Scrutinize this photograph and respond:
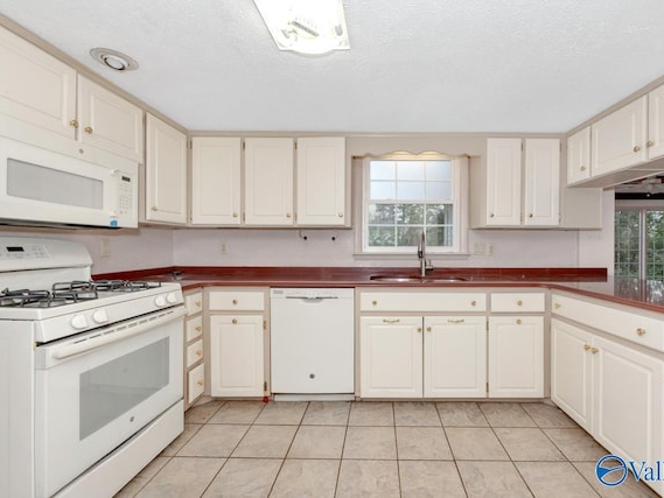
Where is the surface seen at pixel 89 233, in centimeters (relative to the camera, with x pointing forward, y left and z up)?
(229, 155, 10)

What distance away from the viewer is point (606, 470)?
1718 millimetres

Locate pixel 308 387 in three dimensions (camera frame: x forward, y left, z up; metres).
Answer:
(2.53, 0.16, -1.00)

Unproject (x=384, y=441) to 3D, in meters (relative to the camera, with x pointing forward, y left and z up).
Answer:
(2.05, -0.31, -1.13)

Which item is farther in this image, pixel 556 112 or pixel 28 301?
pixel 556 112

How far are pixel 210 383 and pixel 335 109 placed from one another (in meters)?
2.11

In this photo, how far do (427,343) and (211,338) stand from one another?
5.05 ft

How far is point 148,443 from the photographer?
179 centimetres

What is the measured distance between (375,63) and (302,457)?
6.93 feet

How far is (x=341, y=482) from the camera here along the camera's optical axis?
1.71m

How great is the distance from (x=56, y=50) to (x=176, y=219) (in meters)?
1.20

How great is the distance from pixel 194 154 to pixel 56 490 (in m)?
2.22

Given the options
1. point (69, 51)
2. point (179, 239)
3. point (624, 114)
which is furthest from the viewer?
point (179, 239)

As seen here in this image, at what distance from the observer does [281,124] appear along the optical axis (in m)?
2.66

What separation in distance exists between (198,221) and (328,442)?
6.15 feet

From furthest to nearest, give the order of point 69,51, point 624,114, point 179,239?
point 179,239
point 624,114
point 69,51

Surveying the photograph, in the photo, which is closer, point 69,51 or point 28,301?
point 28,301

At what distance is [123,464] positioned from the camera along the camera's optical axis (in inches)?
63.4

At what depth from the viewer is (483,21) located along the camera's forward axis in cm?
143

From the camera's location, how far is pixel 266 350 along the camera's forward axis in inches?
99.6

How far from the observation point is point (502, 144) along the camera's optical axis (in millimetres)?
2728

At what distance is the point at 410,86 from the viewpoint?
2.00m

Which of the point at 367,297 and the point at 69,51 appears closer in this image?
the point at 69,51
